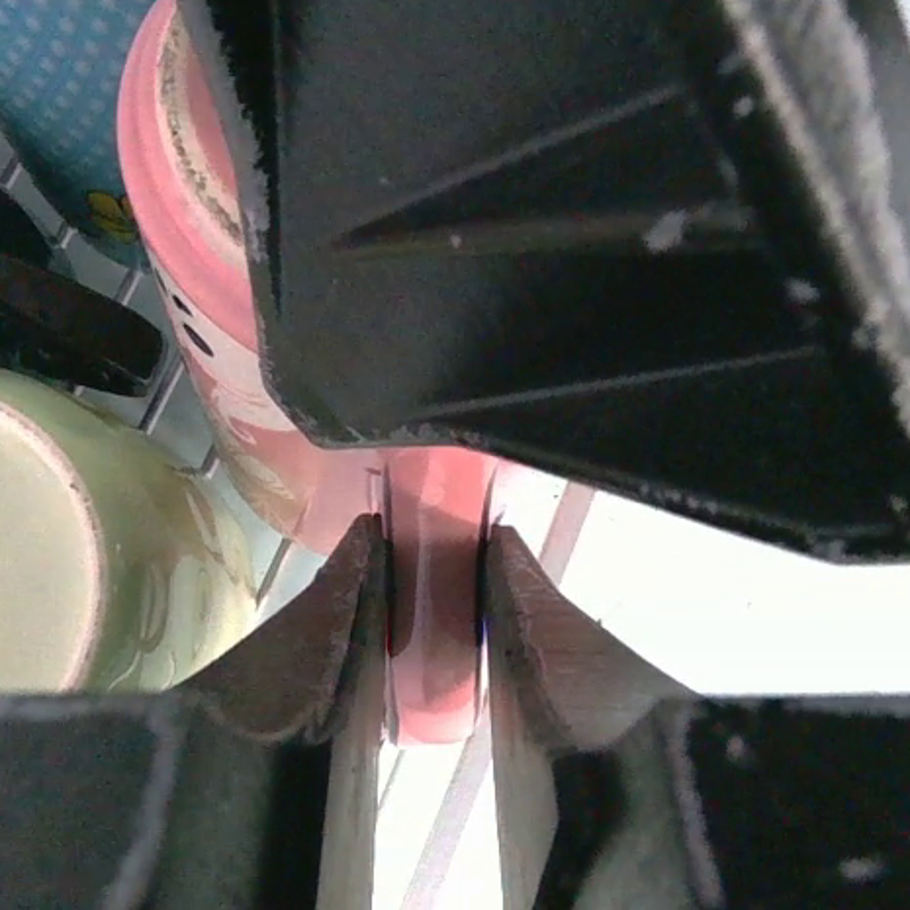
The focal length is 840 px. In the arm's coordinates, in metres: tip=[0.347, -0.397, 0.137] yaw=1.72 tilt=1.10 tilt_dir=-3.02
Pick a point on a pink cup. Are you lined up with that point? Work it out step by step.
Pink cup: pixel (306, 488)
Where the gripper would land, going straight down: (449, 544)
Offset right in the image ≈ -0.026 m
Offset up in the image ≈ 0.011 m
Image right, in the arm's axes = (cos(yaw), sin(yaw)) = (cos(1.72), sin(1.72)) = (-0.149, 0.989)
Image up, in the arm's axes = (-sin(yaw), cos(yaw)) = (-0.989, -0.149)
Move = offset right · image right + offset up · image up = -0.026 · (-0.149, 0.989) + 0.011 · (-0.989, -0.149) = (-0.007, -0.027) m
Goal = tip + move = (0.347, -0.397) + (-0.007, -0.027) = (0.340, -0.424) m
Distance to move = √((-0.007)² + (-0.027)²) = 0.028 m
Lined up (within 0.02 m)? 0.028 ≥ 0.02, so no
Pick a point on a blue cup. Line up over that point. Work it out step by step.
Blue cup: pixel (42, 24)
Where the gripper would land, going straight down: (449, 544)
Offset right in the image ≈ -0.073 m
Offset up in the image ≈ 0.090 m
Image right, in the arm's axes = (cos(yaw), sin(yaw)) = (cos(1.72), sin(1.72)) = (-0.149, 0.989)
Image up, in the arm's axes = (-sin(yaw), cos(yaw)) = (-0.989, -0.149)
Move = offset right · image right + offset up · image up = -0.073 · (-0.149, 0.989) + 0.090 · (-0.989, -0.149) = (-0.078, -0.086) m
Goal = tip + move = (0.347, -0.397) + (-0.078, -0.086) = (0.269, -0.483) m
Distance to move = √((-0.078)² + (-0.086)²) = 0.116 m
Lined up already (within 0.02 m)? 0.116 ≥ 0.02, so no
